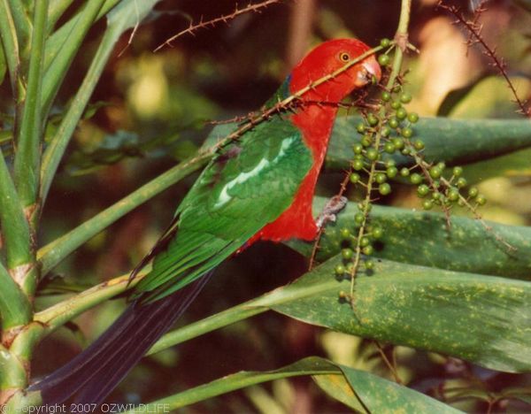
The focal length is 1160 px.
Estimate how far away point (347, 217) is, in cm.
93.3
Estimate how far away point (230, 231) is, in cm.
93.2
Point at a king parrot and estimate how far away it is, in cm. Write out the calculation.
Pixel: (226, 217)
Edge pixels: (58, 402), (366, 47)
Apparent size = sqrt((366 - 58)**2 + (402 - 47)**2) = 470 px
Real size ~ 38.0 cm
Distance = focal length * real size / apparent size = 1160 * 38.0 / 470 = 93.8 cm
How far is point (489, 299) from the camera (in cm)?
82.3
